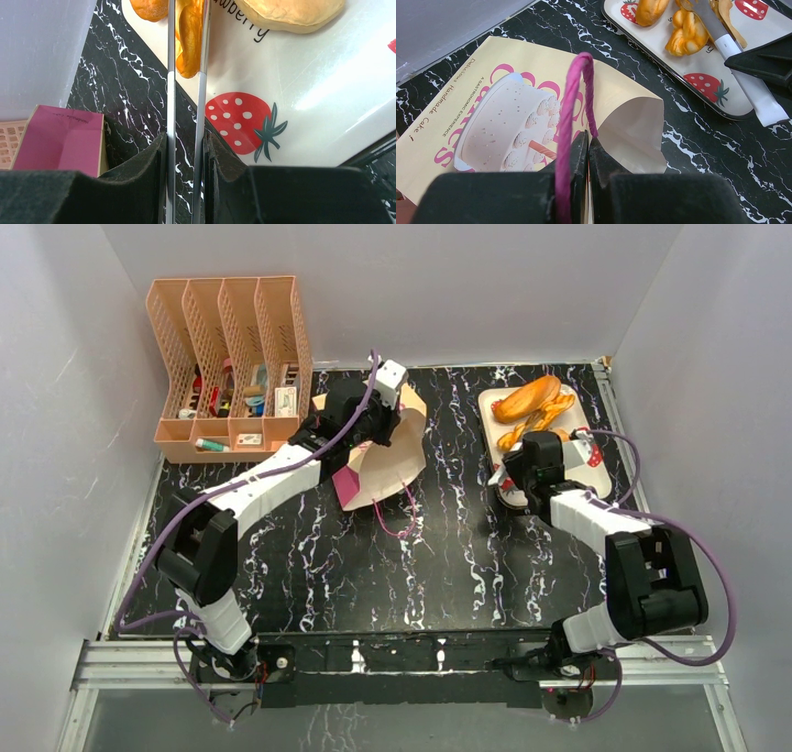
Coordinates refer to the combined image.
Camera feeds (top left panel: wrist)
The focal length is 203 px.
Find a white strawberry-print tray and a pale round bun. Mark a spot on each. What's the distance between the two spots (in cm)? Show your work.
White strawberry-print tray: at (317, 93), depth ≈ 16.0 cm
Pale round bun: at (290, 12), depth ≈ 14.0 cm
Difference in the image plane ≈ 6.3 cm
Depth difference = 16.0 − 14.0 = 2.0 cm
Straight-line distance = √(difference in the image plane² + depth difference²) = √(6.3² + 2.0²) = 6.6 cm
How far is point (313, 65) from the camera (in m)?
0.160
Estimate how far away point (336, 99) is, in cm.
15.2
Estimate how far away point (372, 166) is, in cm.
14.6
